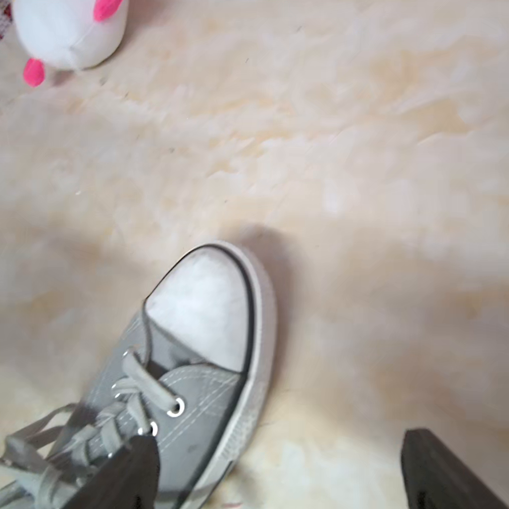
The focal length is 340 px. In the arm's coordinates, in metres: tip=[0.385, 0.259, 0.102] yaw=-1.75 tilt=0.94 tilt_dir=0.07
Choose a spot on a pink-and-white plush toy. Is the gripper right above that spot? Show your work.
Pink-and-white plush toy: pixel (70, 6)
Spot straight below the gripper: (331, 449)
Gap right in the picture ≈ -0.203 m
Gap up in the picture ≈ 0.327 m
Picture right, in the arm's axes = (cos(yaw), sin(yaw)) = (cos(-1.75), sin(-1.75)) = (-0.178, -0.984)
Picture up, in the arm's axes = (-sin(yaw), cos(yaw)) = (0.984, -0.178)
Move = gap right × picture right + gap up × picture up = -0.203 × (-0.178, -0.984) + 0.327 × (0.984, -0.178) = (0.358, 0.142) m
Goal = tip + move = (0.385, 0.259) + (0.358, 0.142) = (0.743, 0.401) m
Length of the move = √(0.358² + 0.142²) = 0.385 m
Lined up (within 0.02 m)? 0.385 ≥ 0.02, so no
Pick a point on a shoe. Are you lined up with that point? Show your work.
Shoe: pixel (180, 385)
Spot straight below the gripper: (331, 449)
Gap right in the picture ≈ -0.064 m
Gap up in the picture ≈ 0.025 m
Picture right, in the arm's axes = (cos(yaw), sin(yaw)) = (cos(-1.75), sin(-1.75)) = (-0.178, -0.984)
Picture up, in the arm's axes = (-sin(yaw), cos(yaw)) = (0.984, -0.178)
Move = gap right × picture right + gap up × picture up = -0.064 × (-0.178, -0.984) + 0.025 × (0.984, -0.178) = (0.036, 0.059) m
Goal = tip + move = (0.385, 0.259) + (0.036, 0.059) = (0.421, 0.318) m
Length of the move = √(0.036² + 0.059²) = 0.069 m
Lined up (within 0.02 m)? 0.069 ≥ 0.02, so no
